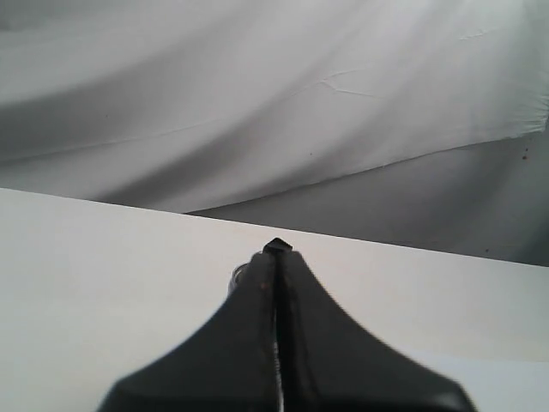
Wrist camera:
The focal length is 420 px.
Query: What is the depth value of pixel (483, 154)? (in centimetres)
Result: 100.2
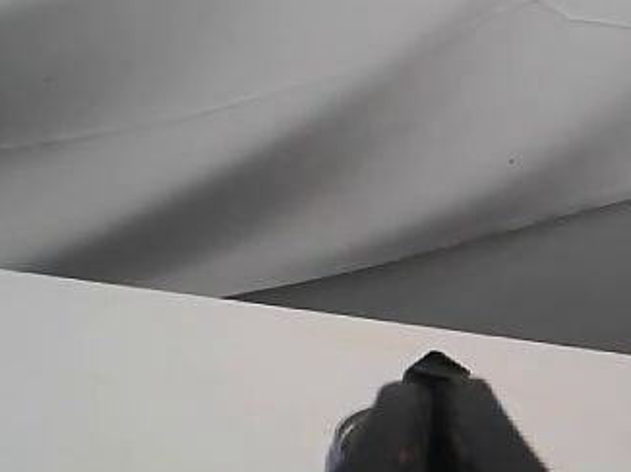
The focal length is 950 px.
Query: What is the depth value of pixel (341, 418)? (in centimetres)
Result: 56.6
